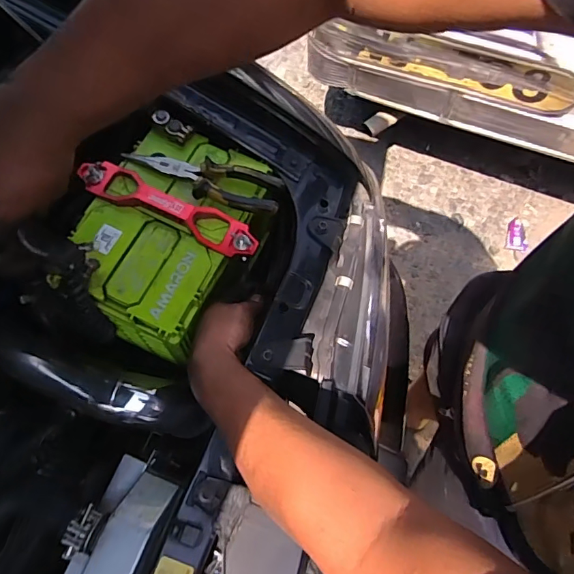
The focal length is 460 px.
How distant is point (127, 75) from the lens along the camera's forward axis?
314 millimetres

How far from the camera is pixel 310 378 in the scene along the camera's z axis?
0.549m

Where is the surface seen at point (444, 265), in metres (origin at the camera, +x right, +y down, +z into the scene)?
(0.537, -0.073, 1.583)

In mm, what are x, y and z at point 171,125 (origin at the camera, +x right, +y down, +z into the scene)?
(-140, -196, 563)

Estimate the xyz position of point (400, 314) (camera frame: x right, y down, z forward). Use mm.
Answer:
(203, 49, 828)

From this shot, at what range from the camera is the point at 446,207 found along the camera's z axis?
1.690 m

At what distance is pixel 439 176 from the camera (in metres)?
1.737

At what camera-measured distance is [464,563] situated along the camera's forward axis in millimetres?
269

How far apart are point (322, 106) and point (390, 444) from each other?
4.628ft

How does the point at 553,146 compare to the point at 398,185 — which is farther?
the point at 398,185

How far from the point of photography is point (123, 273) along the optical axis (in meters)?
0.517

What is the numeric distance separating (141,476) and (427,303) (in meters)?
1.198

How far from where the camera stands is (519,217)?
1.664 m

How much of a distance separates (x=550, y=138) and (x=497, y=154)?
0.571m

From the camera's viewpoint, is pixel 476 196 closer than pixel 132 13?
No

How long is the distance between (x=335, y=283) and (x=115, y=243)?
0.872ft

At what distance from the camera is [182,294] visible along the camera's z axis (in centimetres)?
51.2

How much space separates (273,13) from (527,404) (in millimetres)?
316

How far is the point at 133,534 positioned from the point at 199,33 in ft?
1.462

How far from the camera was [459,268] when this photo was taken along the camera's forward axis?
5.179 feet

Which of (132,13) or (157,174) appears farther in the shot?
(157,174)

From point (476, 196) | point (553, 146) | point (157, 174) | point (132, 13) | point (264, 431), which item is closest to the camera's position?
point (132, 13)

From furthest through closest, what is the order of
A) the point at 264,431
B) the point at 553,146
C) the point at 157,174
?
the point at 553,146
the point at 157,174
the point at 264,431
